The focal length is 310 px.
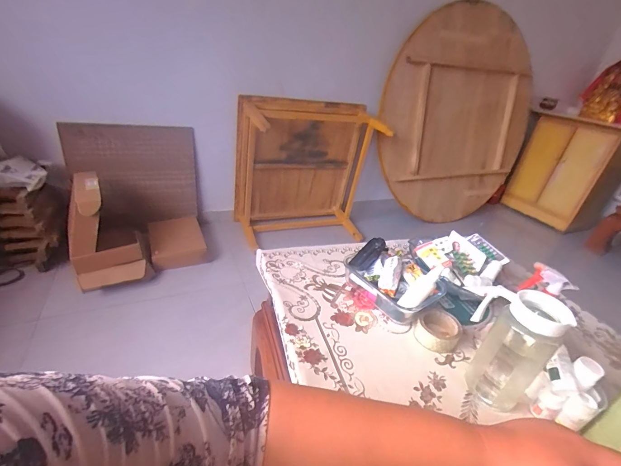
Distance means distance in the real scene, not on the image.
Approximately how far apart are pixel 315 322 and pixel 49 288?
130.8cm

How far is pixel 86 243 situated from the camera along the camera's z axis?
126.0 centimetres

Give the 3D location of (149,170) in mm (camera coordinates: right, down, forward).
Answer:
(-867, -336, 1679)

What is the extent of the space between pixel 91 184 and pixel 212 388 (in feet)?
4.371

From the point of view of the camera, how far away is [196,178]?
185.8 centimetres

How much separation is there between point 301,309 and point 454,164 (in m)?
2.141

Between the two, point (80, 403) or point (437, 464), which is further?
point (437, 464)

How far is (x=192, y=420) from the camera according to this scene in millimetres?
254

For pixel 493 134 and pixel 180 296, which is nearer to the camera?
pixel 180 296

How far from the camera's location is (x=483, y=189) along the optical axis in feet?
7.789

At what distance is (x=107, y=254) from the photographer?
133.3 centimetres

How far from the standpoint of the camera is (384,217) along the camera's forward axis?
2476mm

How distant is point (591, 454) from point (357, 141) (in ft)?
5.888

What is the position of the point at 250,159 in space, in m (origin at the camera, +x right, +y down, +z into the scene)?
(-0.333, -0.411, 1.737)

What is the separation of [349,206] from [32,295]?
5.699 feet

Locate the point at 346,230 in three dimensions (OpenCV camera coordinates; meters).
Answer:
(0.249, -0.017, 2.131)

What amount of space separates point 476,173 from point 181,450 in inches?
103.46

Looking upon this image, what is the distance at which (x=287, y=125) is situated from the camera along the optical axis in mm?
1690

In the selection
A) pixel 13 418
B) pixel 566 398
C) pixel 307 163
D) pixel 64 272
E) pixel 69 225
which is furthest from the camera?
pixel 307 163

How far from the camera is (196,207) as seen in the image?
6.006 feet

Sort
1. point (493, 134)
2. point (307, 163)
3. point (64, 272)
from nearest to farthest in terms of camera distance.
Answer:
point (64, 272) → point (307, 163) → point (493, 134)

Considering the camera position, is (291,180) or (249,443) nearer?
(249,443)

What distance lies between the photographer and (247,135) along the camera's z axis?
1609 mm
